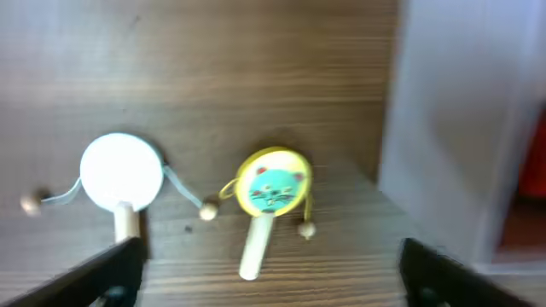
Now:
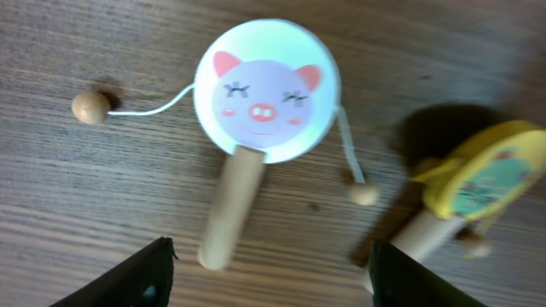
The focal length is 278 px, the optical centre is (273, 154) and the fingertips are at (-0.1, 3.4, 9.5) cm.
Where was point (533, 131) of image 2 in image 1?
[270, 153]
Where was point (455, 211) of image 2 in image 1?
[262, 209]
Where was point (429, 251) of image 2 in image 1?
[262, 239]
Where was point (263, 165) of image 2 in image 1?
[132, 212]
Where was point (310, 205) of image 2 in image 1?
[185, 228]
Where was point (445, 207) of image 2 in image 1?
[250, 209]
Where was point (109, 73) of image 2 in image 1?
[40, 179]
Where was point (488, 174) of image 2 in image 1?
[264, 182]
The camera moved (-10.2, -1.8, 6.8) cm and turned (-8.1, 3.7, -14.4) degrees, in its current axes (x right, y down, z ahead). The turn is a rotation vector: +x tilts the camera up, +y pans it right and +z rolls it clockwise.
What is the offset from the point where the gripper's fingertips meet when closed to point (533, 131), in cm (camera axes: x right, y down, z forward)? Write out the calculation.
In image 1: (270, 153)
Lens distortion: small
With the camera's turn undone = (270, 153) rotated by (8.1, -3.7, 14.4) degrees = (257, 111)
Disparity in x = 257 − 533 = -276 px
Pixels from centre = 257 − 273 = -16 px
Depth = (focal length × move right − pixels from centre × move ahead) ÷ disparity = (278 × (-10.2) − (-16) × 6.8) ÷ (-276) = (-2835.6 − (-108.8)) ÷ (-276) = -2726.8 ÷ (-276) = 9.9 cm
Right of the camera ≈ 9.4 cm
Down from the camera ≈ -0.8 cm
From the fingertips = (right, down, depth) − fingertips = (9.4, -0.8, 9.9) − (-0.1, 3.4, 9.5) = (9.5, -4.2, 0.4) cm
Between the fingers? no
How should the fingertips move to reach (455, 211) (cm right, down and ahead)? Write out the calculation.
In image 1: (262, 209)
Lens distortion: small
With the camera's turn undone = (262, 209) rotated by (8.1, -3.7, 14.4) degrees = (236, 163)
Disparity in x = 236 − 455 = -219 px
Pixels from centre = 236 − 273 = -37 px
Depth = (focal length × move right − pixels from centre × move ahead) ÷ disparity = (278 × (-10.2) − (-37) × 6.8) ÷ (-219) = (-2835.6 − (-251.6)) ÷ (-219) = -2584 ÷ (-219) = 11.8 cm
Right of the camera = (x − centre x) × depth ÷ focal length = (455 − 273) × 11.8 ÷ 278 = 7.7 cm
Down from the camera = (y − centre y) × depth ÷ focal length = (211 − 154) × 11.8 ÷ 278 = 2.4 cm
From the fingertips = (right, down, depth) − fingertips = (7.7, 2.4, 11.8) − (-0.1, 3.4, 9.5) = (7.8, -1.0, 2.3) cm
Between the fingers? no
